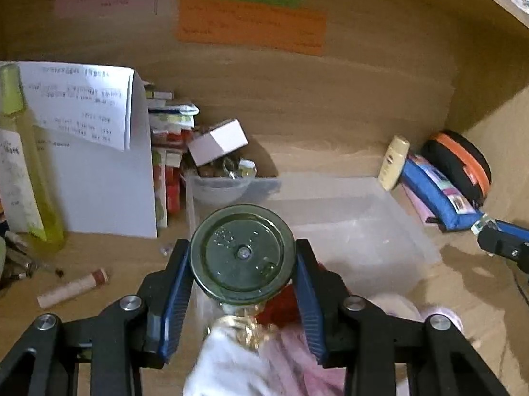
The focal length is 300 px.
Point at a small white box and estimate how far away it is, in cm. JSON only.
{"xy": [228, 137], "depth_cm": 37.0}
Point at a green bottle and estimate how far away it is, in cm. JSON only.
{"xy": [18, 137], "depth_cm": 21.8}
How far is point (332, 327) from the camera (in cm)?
6.8
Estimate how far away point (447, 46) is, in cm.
41.8
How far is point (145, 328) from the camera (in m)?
0.070
